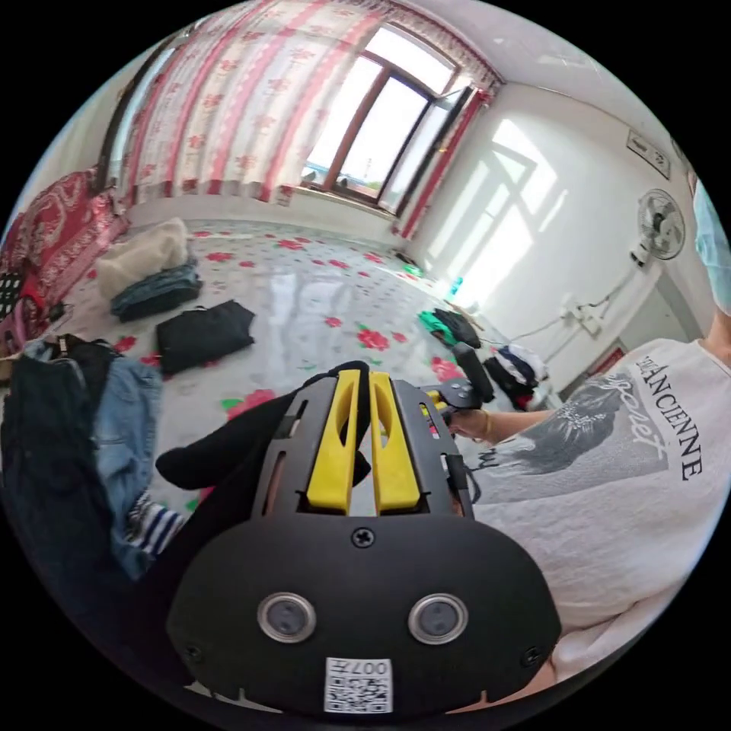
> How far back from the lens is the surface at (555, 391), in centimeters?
That's 133.8 cm.
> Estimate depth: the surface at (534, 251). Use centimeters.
I'd say 130.0 cm.
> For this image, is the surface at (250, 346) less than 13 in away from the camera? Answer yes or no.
No.
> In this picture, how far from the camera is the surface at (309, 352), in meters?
The depth is 0.723 m.
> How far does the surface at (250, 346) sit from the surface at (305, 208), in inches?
Estimated: 63.7 in.
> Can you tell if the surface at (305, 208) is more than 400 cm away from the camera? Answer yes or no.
No.
